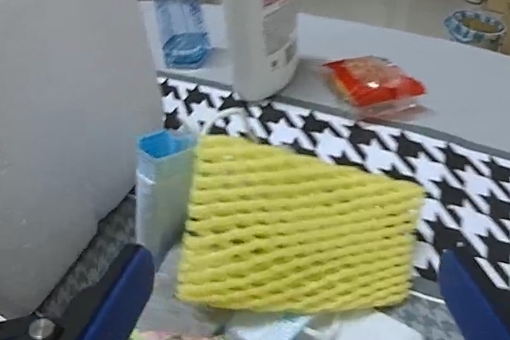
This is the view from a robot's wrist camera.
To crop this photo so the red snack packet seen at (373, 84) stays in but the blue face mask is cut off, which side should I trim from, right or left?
left

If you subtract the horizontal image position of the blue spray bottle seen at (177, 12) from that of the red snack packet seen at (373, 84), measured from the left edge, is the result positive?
yes

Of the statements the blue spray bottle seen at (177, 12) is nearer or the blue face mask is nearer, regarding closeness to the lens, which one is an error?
the blue spray bottle is nearer

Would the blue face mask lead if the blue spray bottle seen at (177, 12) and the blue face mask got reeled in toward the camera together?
yes

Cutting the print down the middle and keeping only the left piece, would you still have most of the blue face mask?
yes

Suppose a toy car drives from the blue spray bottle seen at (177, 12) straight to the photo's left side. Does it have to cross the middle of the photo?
no

